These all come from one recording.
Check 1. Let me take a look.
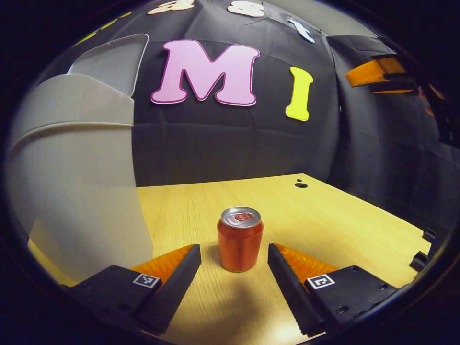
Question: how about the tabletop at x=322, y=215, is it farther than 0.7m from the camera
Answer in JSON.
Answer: {"value": false}

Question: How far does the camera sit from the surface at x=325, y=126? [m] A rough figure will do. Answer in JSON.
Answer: {"value_m": 0.66}

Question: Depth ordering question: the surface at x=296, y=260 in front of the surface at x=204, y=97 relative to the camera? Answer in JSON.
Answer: {"value": true}

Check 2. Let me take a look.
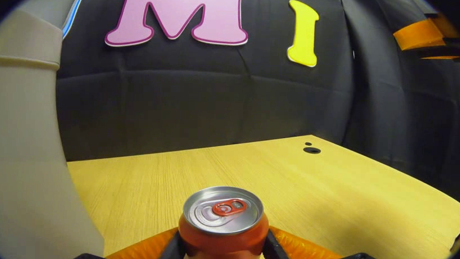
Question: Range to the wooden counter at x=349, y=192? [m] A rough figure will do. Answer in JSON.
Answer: {"value_m": 0.31}

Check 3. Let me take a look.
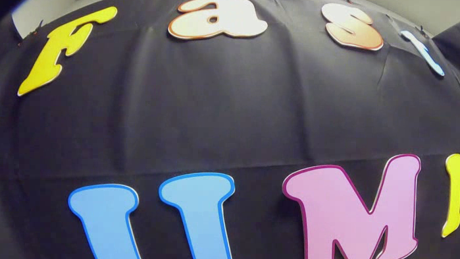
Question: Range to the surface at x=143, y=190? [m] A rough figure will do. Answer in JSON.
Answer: {"value_m": 0.33}

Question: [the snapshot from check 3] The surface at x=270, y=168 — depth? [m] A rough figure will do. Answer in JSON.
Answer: {"value_m": 0.35}

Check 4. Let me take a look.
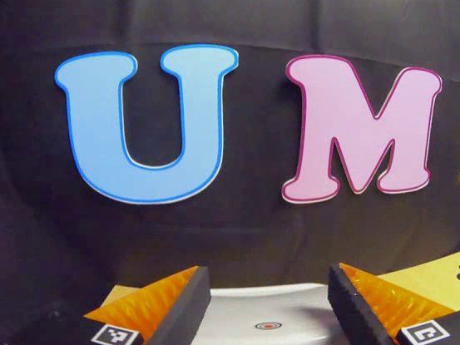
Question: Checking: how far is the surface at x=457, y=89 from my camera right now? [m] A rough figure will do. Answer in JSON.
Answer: {"value_m": 0.42}

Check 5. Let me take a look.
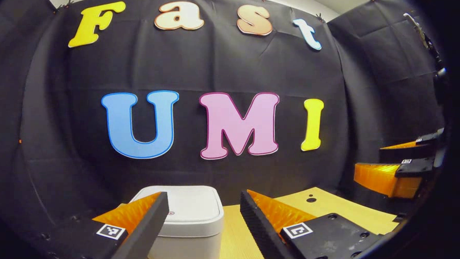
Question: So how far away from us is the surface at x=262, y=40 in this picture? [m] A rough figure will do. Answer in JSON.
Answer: {"value_m": 0.68}

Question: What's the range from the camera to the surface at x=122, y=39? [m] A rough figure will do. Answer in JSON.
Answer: {"value_m": 0.51}

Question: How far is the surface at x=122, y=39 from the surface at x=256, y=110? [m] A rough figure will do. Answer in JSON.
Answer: {"value_m": 0.70}

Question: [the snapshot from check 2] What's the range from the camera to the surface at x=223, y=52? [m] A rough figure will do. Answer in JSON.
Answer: {"value_m": 0.44}

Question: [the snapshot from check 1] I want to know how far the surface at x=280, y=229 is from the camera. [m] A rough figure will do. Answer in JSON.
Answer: {"value_m": 0.33}

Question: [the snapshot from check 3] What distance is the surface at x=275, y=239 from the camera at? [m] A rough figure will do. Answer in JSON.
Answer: {"value_m": 0.32}

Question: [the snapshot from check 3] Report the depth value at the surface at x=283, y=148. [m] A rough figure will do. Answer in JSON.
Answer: {"value_m": 0.36}

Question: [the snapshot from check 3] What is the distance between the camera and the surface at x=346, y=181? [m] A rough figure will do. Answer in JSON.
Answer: {"value_m": 0.34}

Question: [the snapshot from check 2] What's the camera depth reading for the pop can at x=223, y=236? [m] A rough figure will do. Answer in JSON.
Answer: {"value_m": 0.09}

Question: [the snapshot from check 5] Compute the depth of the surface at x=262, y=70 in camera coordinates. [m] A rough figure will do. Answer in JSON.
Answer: {"value_m": 0.70}

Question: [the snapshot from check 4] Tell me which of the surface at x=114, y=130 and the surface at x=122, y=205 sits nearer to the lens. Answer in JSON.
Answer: {"value": "surface at x=114, y=130"}

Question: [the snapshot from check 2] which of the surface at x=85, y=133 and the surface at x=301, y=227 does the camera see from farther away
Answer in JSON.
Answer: {"value": "surface at x=85, y=133"}

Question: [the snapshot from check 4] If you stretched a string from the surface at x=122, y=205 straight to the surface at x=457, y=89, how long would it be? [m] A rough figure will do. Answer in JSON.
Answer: {"value_m": 0.80}

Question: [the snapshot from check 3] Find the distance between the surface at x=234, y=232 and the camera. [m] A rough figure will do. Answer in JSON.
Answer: {"value_m": 0.32}

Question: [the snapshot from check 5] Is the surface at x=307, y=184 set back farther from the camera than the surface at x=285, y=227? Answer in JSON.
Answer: {"value": true}

